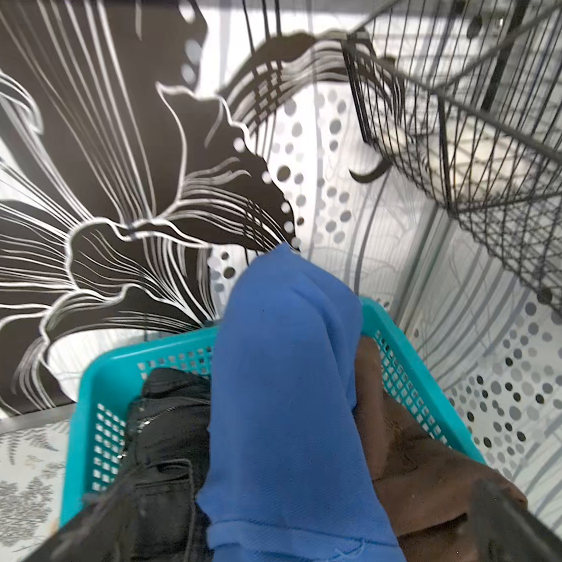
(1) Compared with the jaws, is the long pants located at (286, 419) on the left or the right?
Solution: Left.
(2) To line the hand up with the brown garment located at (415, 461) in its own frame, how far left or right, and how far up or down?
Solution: Right 0.095 m, then down 0.155 m.
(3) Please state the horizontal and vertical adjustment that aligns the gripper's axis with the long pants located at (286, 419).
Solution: Left 0.011 m, then down 0.064 m.
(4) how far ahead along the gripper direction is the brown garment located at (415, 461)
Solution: 0.142 m.
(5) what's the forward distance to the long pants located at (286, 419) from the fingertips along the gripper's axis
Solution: 0.093 m.
